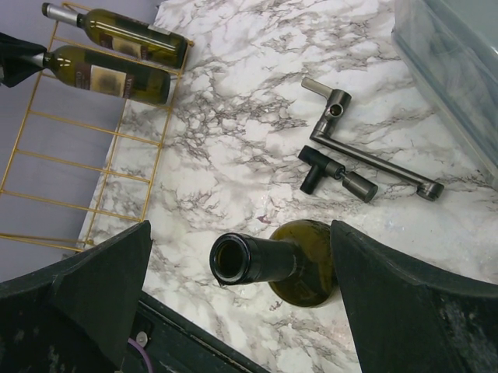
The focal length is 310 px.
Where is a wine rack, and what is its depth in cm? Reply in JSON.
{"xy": [75, 245], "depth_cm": 80.9}
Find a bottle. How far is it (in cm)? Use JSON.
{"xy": [292, 260], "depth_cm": 20.7}
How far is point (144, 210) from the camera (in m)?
0.66
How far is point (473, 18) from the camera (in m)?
0.21
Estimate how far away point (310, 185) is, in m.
0.45
